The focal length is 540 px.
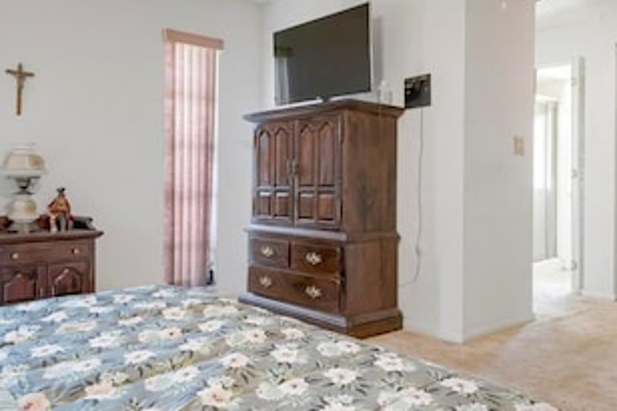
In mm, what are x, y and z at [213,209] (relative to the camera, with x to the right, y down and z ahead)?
(-845, 24, 4687)

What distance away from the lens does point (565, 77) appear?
593cm

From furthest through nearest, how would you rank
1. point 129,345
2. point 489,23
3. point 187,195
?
point 187,195, point 489,23, point 129,345

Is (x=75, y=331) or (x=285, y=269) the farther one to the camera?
(x=285, y=269)

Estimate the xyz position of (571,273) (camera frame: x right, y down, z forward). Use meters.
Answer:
(2.62, 0.67, 5.60)

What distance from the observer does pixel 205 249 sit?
4676 mm

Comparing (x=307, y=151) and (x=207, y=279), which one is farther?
(x=207, y=279)

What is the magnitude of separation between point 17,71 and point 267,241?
212cm

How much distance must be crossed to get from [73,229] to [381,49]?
254cm

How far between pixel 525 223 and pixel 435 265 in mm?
843

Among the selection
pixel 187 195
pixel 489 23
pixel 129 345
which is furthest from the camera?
pixel 187 195

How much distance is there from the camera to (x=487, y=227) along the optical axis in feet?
12.3

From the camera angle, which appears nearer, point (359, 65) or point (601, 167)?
point (359, 65)

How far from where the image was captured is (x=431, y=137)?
3.72m

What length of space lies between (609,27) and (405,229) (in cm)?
285

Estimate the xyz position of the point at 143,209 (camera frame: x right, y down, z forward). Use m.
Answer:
(-1.30, 0.02, 4.17)

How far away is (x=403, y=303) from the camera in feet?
12.8

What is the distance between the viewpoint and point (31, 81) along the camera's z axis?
3.59 meters

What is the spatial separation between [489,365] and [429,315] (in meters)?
0.69

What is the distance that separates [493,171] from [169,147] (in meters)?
2.50

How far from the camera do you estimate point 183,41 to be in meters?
4.33

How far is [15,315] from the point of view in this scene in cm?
184

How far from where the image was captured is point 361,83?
377 centimetres
